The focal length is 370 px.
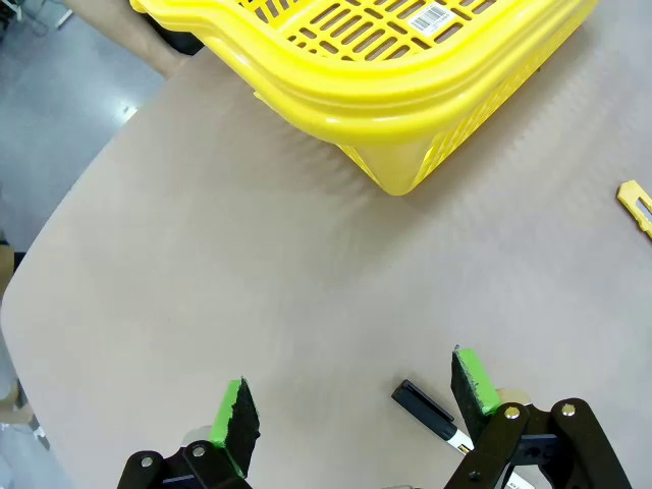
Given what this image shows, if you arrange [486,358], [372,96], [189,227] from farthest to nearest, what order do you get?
[189,227] → [486,358] → [372,96]

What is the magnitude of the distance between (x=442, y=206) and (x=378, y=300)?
77 millimetres

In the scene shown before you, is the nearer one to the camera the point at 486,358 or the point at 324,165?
the point at 486,358

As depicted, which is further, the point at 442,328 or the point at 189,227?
the point at 189,227

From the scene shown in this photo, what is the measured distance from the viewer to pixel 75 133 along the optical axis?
153.2cm

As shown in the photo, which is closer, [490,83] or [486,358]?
[490,83]

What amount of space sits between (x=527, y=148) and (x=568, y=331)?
0.135 metres

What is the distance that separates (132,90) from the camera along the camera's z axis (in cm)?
148.5

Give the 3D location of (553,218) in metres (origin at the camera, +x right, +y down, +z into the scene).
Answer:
(0.162, -0.020, 0.225)

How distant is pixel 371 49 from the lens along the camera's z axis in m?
0.263

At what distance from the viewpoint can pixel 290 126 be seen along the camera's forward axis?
27.3 centimetres

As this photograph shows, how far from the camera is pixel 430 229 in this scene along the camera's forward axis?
9.53 inches

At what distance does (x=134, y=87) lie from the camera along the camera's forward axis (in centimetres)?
148.6

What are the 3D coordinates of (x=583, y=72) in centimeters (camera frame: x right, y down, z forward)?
(21.9, -14.7, 23.2)

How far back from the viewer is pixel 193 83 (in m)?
0.300

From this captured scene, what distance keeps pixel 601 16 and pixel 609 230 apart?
22.3cm

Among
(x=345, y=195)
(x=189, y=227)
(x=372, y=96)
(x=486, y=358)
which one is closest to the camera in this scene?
(x=372, y=96)

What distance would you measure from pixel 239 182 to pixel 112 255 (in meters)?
0.138

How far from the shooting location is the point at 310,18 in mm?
281

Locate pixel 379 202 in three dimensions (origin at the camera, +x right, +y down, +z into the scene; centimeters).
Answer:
(3.8, -3.1, 25.2)

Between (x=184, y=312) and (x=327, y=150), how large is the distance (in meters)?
0.164

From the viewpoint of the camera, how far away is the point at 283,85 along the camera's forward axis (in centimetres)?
13.2

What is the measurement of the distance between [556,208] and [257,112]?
0.240 m
